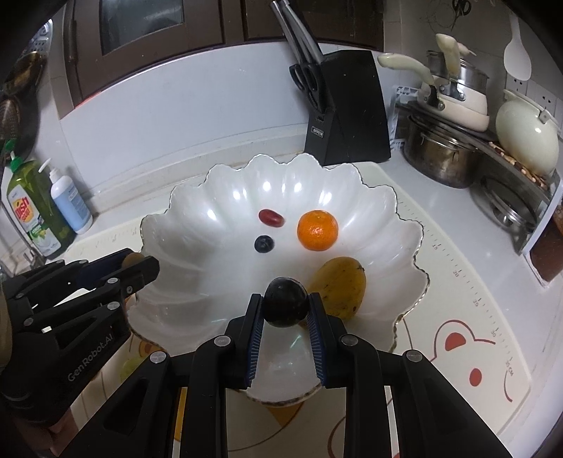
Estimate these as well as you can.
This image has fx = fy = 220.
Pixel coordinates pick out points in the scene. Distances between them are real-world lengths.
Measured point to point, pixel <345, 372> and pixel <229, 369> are 1.6 inches apart.
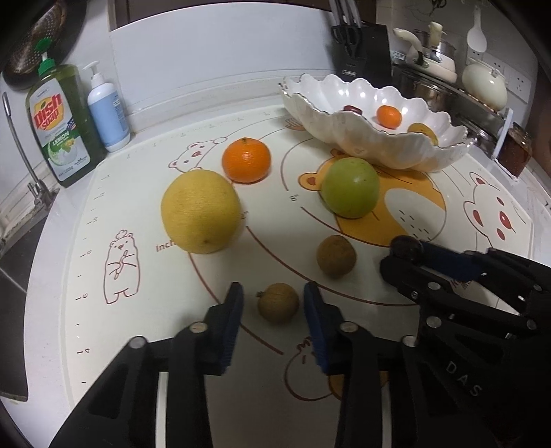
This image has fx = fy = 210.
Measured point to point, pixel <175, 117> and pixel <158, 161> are 7.6 inches apart.
